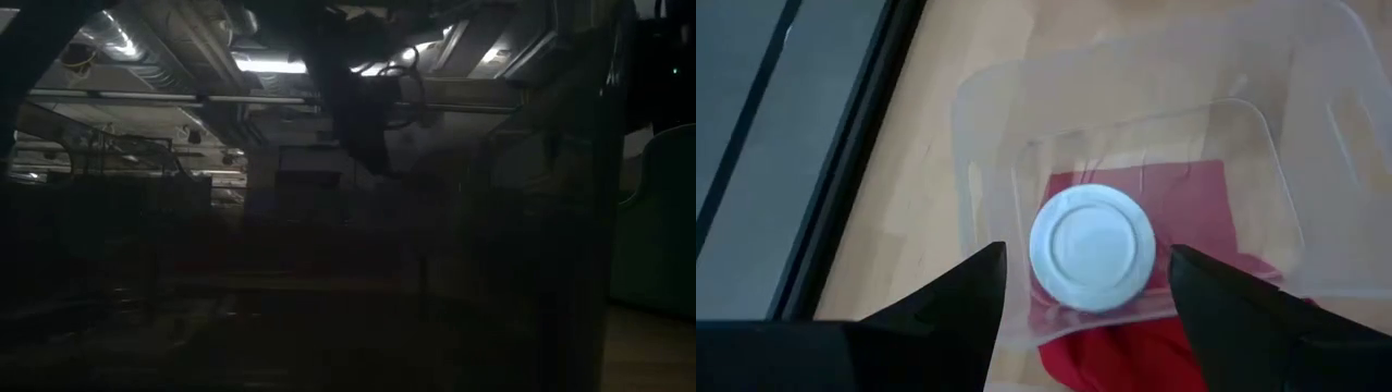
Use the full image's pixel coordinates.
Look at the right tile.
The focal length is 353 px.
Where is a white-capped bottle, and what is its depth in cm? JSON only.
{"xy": [1090, 247], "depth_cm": 12.5}
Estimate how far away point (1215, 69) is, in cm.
25.1
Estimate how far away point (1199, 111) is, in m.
0.246
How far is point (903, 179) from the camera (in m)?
0.271
